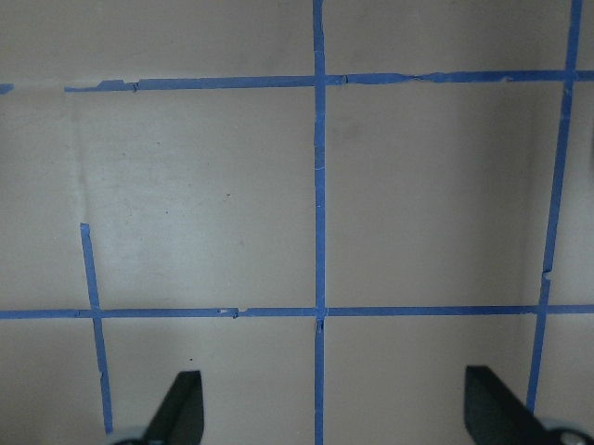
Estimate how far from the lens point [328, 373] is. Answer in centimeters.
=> ~48.4 centimeters
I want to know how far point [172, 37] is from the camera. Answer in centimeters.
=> ~40.8 centimeters
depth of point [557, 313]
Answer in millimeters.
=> ~463 millimeters
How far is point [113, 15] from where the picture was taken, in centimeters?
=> ~40.4 centimeters
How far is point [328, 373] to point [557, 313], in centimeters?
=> ~25.6 centimeters
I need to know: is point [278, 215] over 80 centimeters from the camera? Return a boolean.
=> False
